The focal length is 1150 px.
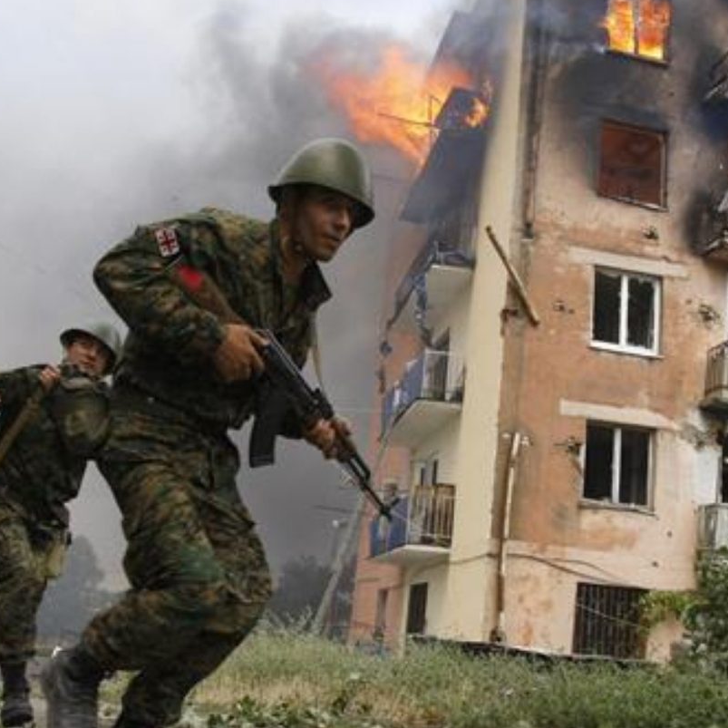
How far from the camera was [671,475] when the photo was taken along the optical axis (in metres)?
19.5

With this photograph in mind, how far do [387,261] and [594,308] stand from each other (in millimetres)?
12353

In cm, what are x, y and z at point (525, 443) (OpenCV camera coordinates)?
(268, 132, 1904)

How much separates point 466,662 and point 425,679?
2.79 feet

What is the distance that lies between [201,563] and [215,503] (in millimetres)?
293

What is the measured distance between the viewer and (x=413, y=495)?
71.9 ft

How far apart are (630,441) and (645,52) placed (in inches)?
293

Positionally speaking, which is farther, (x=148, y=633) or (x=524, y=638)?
(x=524, y=638)

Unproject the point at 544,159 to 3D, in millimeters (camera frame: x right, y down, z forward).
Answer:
(3215, -3650, 20545)

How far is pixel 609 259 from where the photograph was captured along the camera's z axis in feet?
66.5

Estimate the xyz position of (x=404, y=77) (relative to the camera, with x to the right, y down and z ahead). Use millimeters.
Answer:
(993, -6975, 28115)

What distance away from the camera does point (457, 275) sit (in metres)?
22.5

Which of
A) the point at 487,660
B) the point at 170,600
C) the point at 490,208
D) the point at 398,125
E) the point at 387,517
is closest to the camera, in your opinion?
the point at 170,600

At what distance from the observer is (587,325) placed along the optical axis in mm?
19922

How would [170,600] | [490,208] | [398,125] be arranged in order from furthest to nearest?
[398,125], [490,208], [170,600]

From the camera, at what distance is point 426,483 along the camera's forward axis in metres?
24.2

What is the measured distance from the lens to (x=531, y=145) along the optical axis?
67.5ft

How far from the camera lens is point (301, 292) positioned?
3648 millimetres

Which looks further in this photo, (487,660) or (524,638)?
(524,638)

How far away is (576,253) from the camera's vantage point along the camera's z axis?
20.1 meters

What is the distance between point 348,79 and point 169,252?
89.5 feet

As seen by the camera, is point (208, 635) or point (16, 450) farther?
point (16, 450)

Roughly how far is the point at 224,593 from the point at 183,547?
19cm
